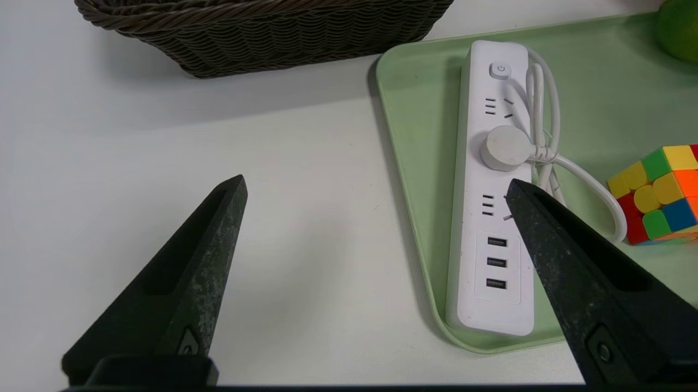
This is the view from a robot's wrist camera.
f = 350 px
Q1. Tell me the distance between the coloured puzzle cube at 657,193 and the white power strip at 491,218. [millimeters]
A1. 113 mm

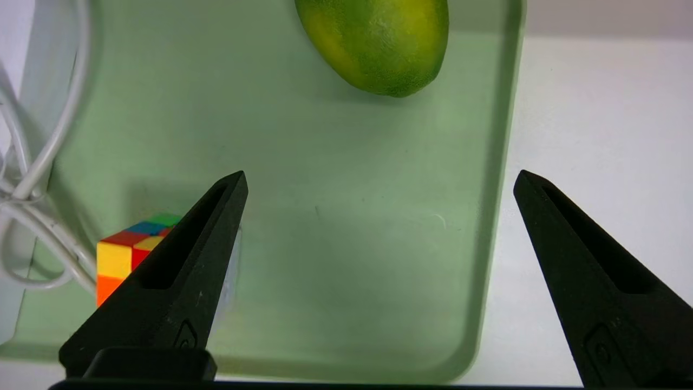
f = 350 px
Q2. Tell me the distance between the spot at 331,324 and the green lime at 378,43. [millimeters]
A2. 178 mm

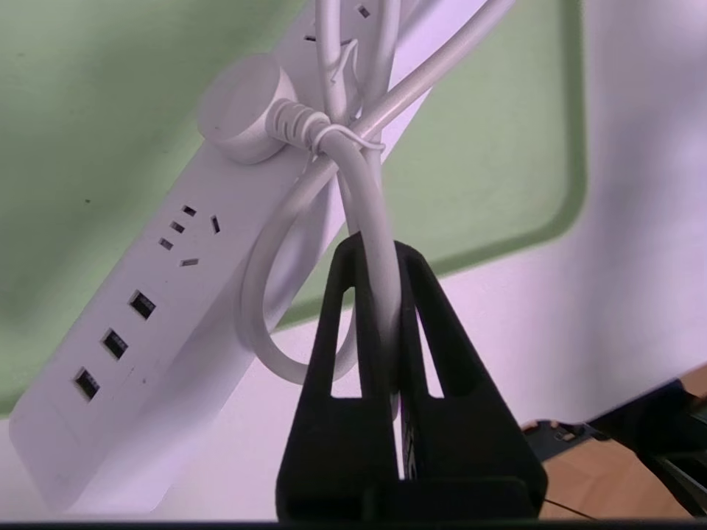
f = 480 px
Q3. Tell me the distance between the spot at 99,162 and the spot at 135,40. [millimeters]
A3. 57 mm

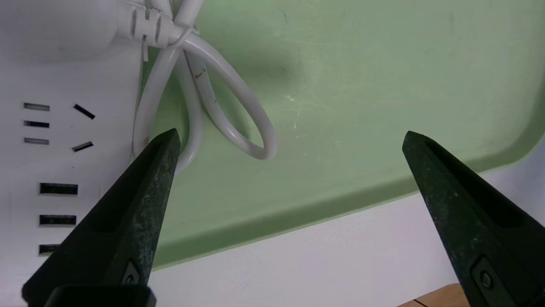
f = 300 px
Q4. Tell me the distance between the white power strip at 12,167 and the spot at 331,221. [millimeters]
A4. 181 mm

